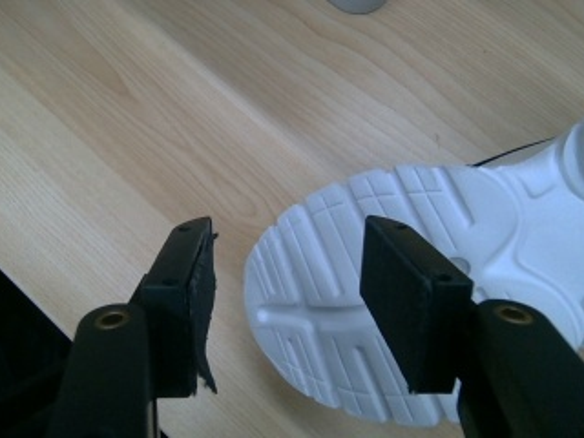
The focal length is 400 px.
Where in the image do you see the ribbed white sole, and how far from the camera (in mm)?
508,210, 146 millimetres
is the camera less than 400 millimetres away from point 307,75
Yes.
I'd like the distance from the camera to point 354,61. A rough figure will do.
245 millimetres from the camera.
